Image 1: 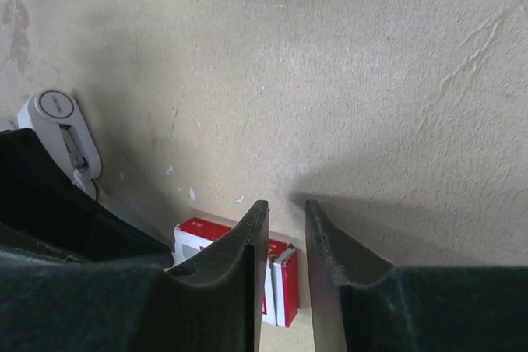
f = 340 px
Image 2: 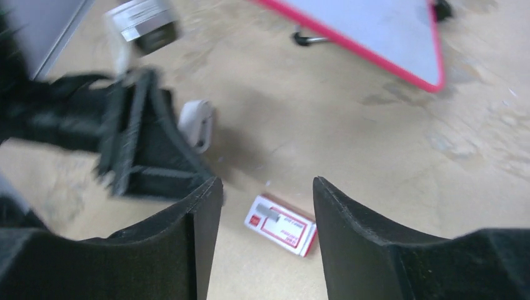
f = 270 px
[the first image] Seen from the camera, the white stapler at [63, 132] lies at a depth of 0.235 meters.
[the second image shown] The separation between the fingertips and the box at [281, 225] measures 0.147 meters.
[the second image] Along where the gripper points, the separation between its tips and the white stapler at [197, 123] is 0.156 meters.
